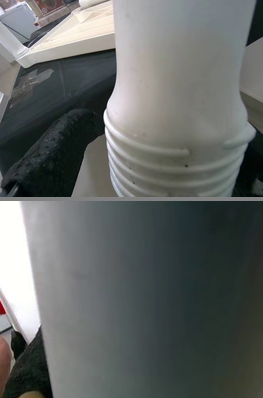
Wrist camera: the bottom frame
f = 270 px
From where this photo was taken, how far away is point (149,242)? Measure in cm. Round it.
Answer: 4 cm from the camera.
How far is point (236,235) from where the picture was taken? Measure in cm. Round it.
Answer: The camera is 4 cm from point (236,235).
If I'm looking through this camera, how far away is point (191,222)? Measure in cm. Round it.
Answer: Close to 4 cm.
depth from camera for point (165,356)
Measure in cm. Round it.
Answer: 5 cm from the camera.
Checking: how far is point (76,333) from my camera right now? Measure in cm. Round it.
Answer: Roughly 6 cm.
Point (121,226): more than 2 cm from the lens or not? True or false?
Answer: true
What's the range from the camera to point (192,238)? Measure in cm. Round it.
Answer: Estimated at 4 cm.
